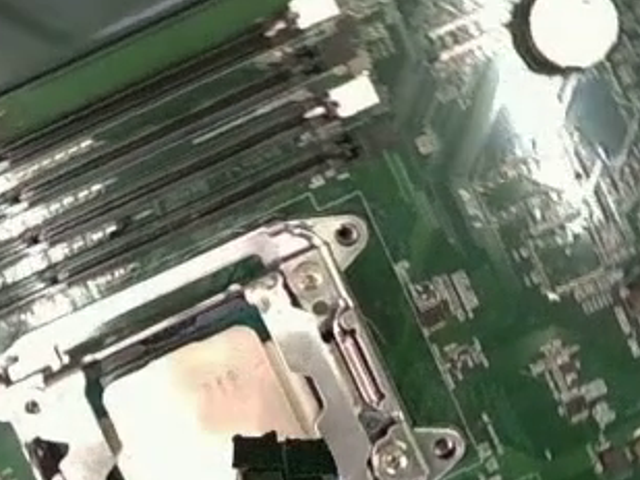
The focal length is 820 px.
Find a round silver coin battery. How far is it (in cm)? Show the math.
Location: (570, 23)
Opposite edges: (529, 24), (618, 24)
Size in the image = 618 - 529 = 89 px
Actual size ~ 2.0 cm
Distance from the camera = focal length * actual size / size in the image = 820 * 2.0 / 89 = 18.4 cm
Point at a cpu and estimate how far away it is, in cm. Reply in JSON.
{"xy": [195, 400], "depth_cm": 18.7}
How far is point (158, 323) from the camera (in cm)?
19.2
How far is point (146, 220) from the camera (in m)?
0.19
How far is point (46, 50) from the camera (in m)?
0.17
